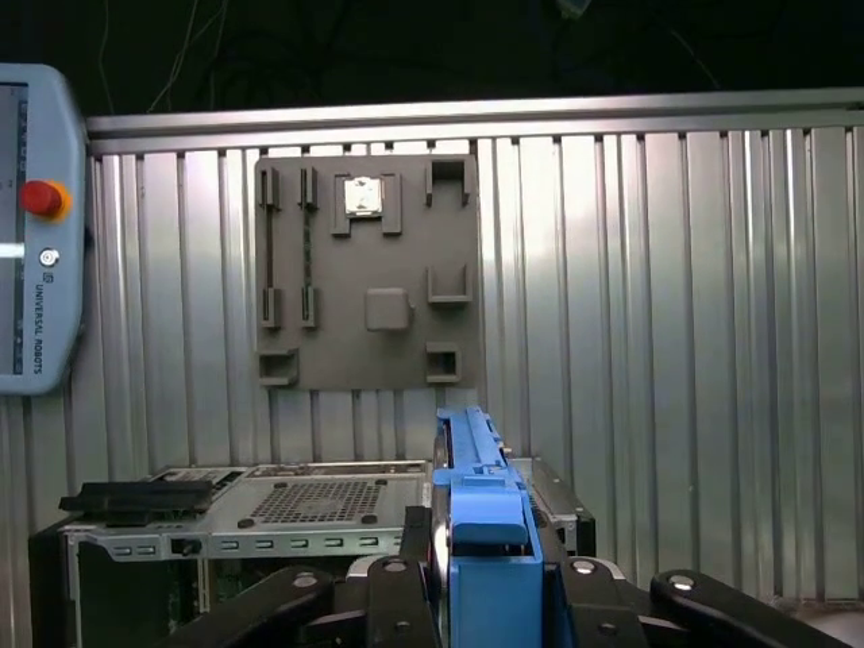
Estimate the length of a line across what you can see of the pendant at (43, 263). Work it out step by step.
Actual span ≈ 29.4 cm
Edges: (43, 65), (43, 393)
Span in pixels = 393 − 65 = 328 px
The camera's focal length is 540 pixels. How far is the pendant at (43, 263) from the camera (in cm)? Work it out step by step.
Depth = focal length × actual span ÷ span in pixels = 540 × 29.4 ÷ 328 = 48.4 cm
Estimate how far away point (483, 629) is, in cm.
11.1
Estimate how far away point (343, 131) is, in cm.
50.6
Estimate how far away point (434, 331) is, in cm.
50.2
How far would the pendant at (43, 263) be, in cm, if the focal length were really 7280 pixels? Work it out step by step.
Depth = focal length × actual span ÷ span in pixels = 7280 × 29.4 ÷ 328 = 652.5 cm
